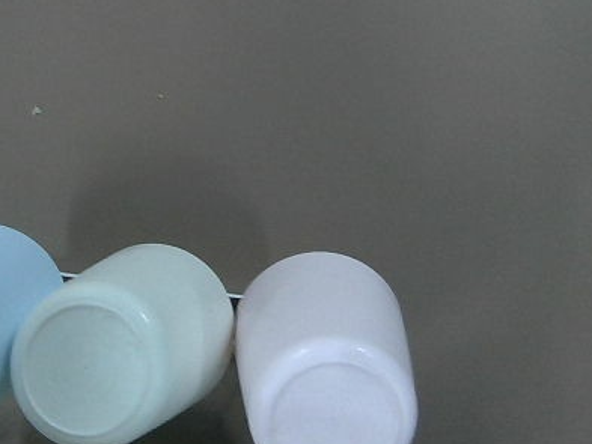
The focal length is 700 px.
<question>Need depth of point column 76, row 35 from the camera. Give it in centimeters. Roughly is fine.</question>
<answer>39 centimeters</answer>
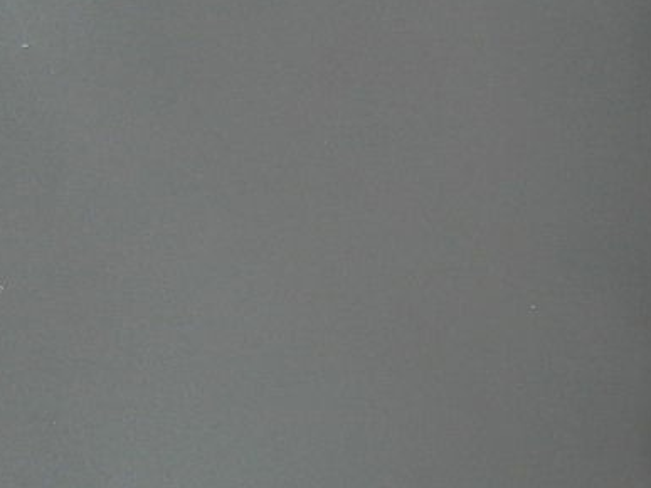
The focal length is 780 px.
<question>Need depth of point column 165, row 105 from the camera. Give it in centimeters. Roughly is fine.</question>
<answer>38 centimeters</answer>
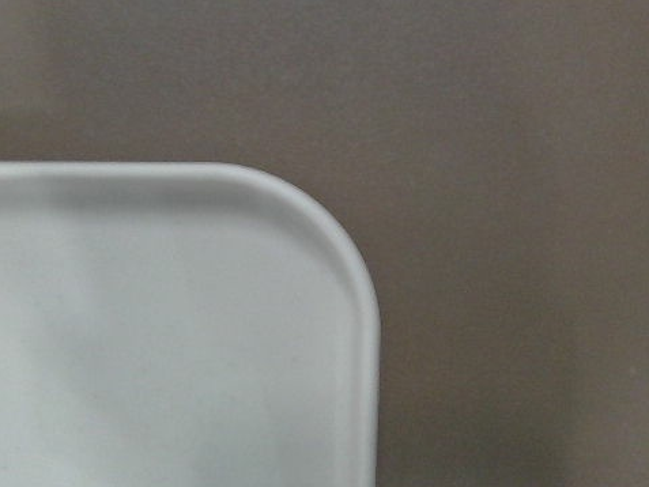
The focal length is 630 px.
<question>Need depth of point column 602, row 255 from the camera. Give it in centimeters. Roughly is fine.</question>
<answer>16 centimeters</answer>
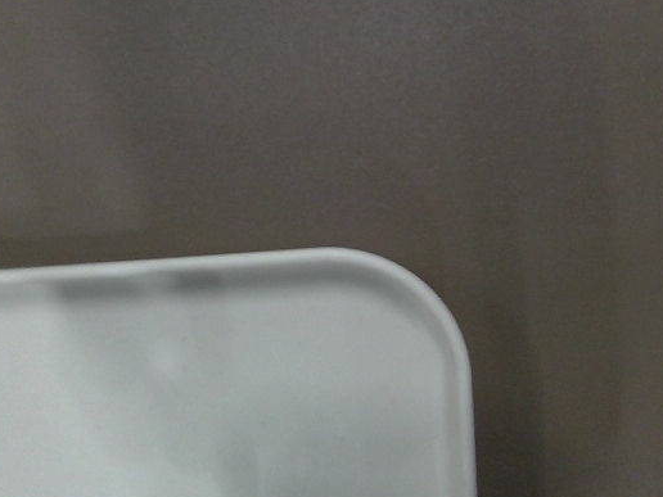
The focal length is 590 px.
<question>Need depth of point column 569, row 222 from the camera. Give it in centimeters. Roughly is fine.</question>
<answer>15 centimeters</answer>
